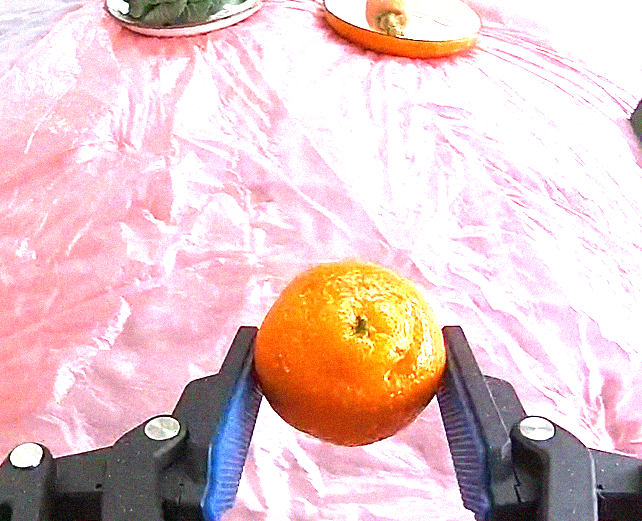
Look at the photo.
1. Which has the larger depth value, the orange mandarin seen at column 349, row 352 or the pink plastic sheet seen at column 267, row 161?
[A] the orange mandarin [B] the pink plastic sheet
[B] the pink plastic sheet
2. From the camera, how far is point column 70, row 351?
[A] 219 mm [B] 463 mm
[A] 219 mm
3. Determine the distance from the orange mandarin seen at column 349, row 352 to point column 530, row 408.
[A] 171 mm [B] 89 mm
[A] 171 mm
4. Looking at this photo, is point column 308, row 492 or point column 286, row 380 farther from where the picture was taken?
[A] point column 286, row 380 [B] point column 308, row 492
[B] point column 308, row 492
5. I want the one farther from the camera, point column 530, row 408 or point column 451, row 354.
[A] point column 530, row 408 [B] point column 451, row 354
[A] point column 530, row 408
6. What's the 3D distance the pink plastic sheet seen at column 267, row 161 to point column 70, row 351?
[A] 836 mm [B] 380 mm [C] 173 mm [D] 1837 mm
[C] 173 mm
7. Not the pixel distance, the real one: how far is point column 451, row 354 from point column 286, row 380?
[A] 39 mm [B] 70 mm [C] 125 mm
[A] 39 mm
